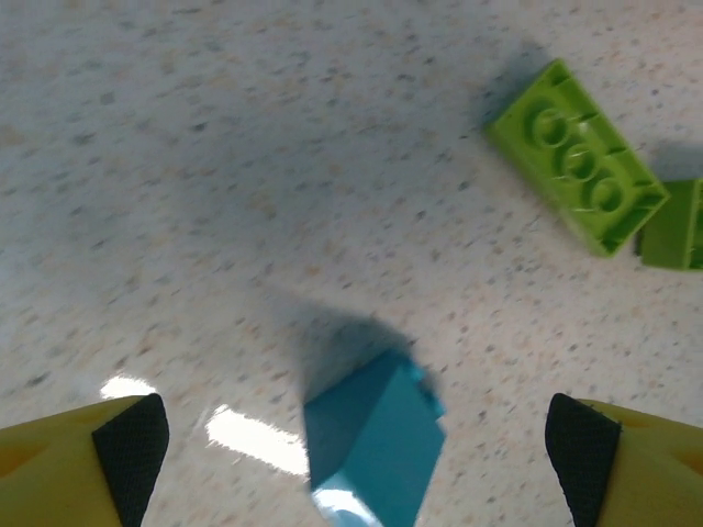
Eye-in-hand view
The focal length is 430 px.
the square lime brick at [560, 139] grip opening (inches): 1.2
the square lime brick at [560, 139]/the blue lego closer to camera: blue lego
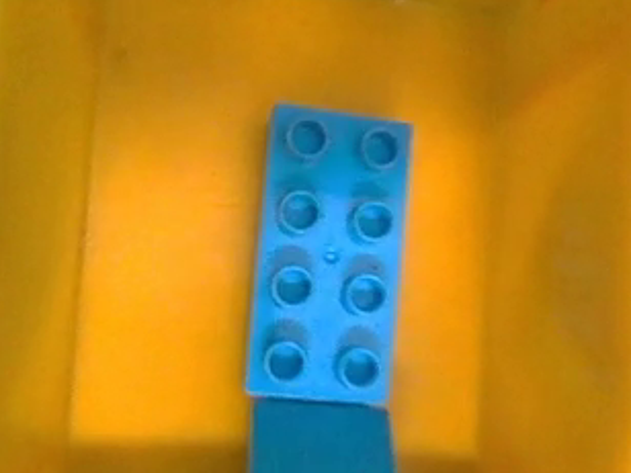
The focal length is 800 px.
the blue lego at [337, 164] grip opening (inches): 1.2
